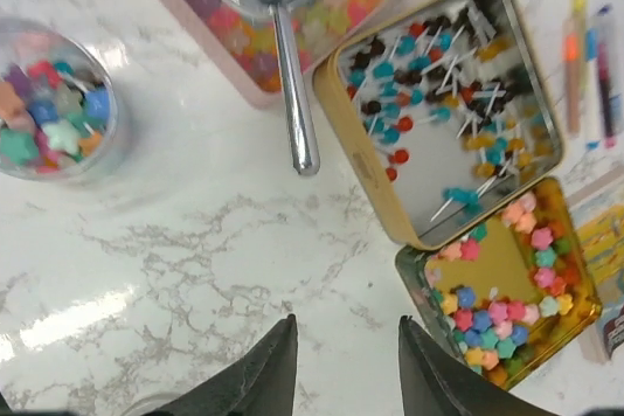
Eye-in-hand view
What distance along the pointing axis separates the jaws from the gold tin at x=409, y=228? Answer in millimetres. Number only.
196
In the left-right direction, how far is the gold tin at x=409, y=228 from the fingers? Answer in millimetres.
50 to the right
